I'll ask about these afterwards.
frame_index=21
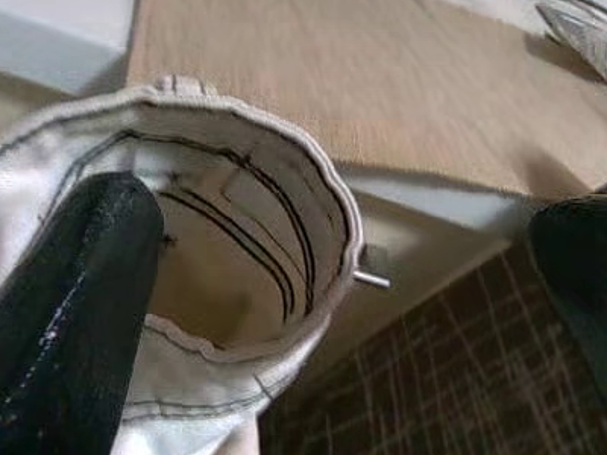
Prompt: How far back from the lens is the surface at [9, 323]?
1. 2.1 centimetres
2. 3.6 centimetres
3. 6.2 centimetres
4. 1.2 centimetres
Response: 3. 6.2 centimetres

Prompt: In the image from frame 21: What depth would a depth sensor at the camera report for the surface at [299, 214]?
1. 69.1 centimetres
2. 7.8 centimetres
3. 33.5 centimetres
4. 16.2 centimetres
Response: 4. 16.2 centimetres

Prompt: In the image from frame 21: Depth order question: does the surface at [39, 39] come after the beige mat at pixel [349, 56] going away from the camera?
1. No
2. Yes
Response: 1. No

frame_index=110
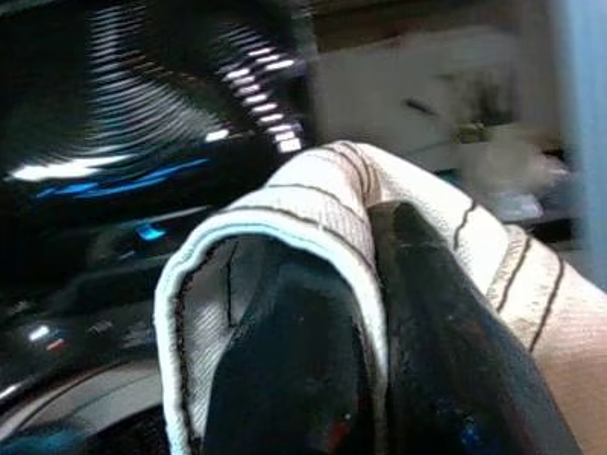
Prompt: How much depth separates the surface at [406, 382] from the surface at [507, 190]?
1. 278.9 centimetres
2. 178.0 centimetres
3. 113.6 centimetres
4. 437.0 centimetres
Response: 3. 113.6 centimetres

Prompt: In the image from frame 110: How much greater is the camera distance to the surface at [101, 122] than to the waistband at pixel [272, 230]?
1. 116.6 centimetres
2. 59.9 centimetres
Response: 2. 59.9 centimetres

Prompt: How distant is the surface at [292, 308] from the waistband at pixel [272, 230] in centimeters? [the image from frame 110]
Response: 1.1 centimetres

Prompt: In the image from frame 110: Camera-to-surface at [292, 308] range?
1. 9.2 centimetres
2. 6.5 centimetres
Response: 2. 6.5 centimetres

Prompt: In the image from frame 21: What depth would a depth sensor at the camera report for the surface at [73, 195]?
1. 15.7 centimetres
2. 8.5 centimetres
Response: 2. 8.5 centimetres

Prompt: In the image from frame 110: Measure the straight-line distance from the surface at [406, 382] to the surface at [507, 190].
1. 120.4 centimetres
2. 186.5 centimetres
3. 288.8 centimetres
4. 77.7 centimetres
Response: 1. 120.4 centimetres

